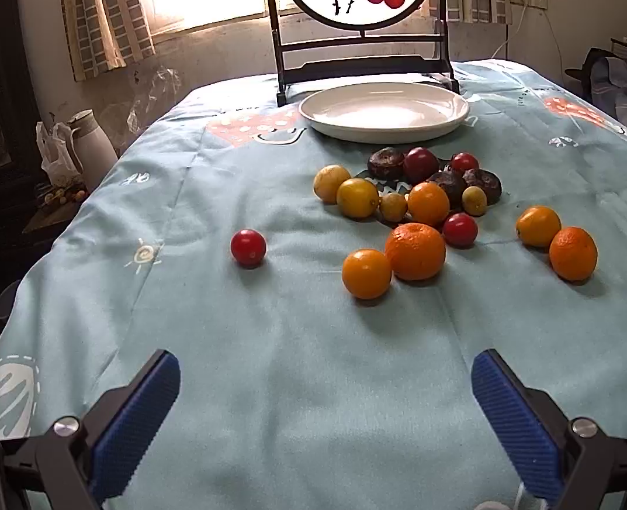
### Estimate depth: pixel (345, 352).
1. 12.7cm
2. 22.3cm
2.

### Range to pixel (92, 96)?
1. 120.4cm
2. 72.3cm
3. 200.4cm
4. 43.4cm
1.

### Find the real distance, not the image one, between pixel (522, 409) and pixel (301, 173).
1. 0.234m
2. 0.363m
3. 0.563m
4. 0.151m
2.

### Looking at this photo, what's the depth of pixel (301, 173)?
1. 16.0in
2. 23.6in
1.

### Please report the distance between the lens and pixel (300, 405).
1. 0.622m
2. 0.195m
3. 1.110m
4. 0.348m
2.

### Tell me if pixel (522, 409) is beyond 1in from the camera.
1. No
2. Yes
2.

